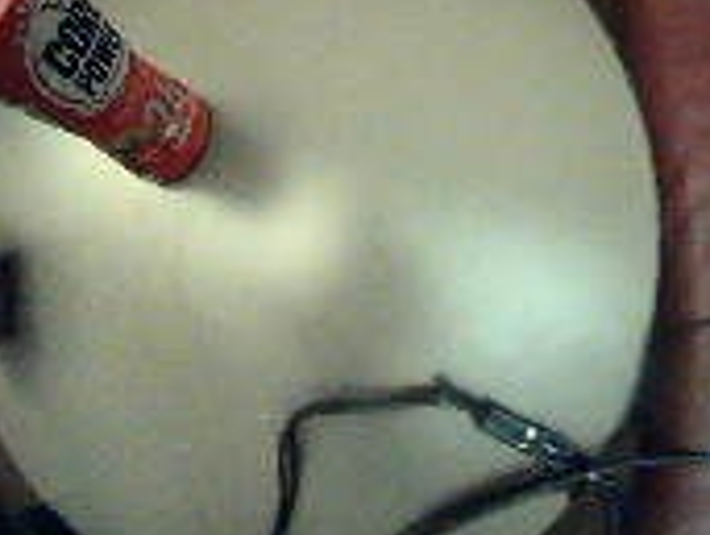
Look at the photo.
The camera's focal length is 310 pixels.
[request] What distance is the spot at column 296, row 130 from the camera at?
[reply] 173 mm from the camera.
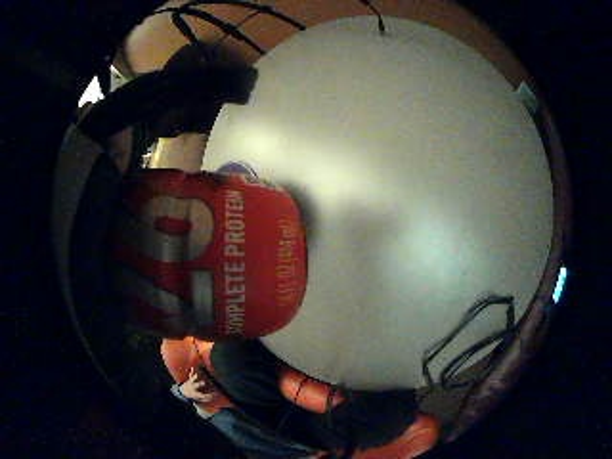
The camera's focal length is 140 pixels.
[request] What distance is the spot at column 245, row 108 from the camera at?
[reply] 330 mm from the camera.
